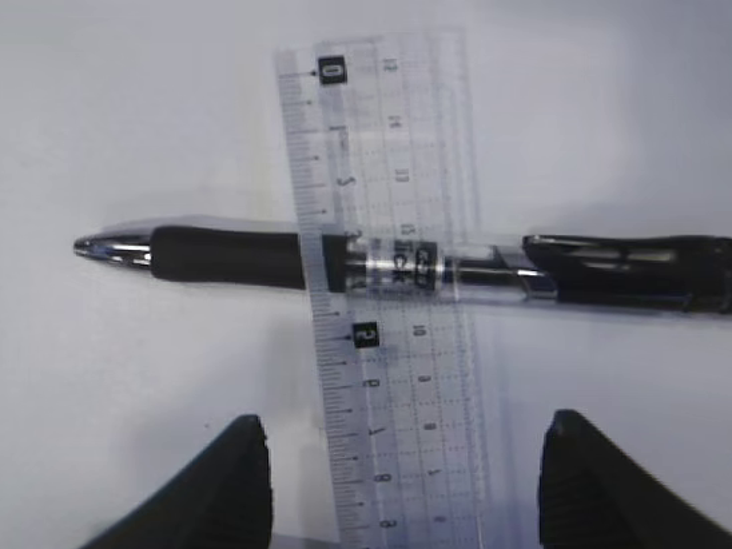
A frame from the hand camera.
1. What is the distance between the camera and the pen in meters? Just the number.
0.130
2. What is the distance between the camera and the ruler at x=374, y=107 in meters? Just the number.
0.128
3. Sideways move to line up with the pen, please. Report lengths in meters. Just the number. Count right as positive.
+0.062
